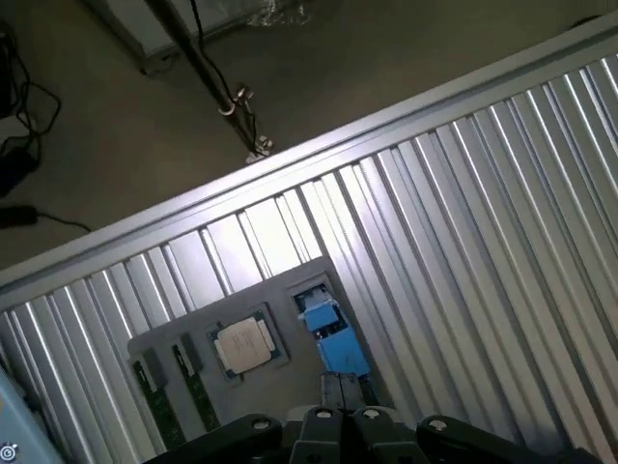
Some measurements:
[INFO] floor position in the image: x=386, y=58
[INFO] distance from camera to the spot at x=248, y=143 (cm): 70.7
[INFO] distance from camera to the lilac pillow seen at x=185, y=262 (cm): no lilac pillow in this image
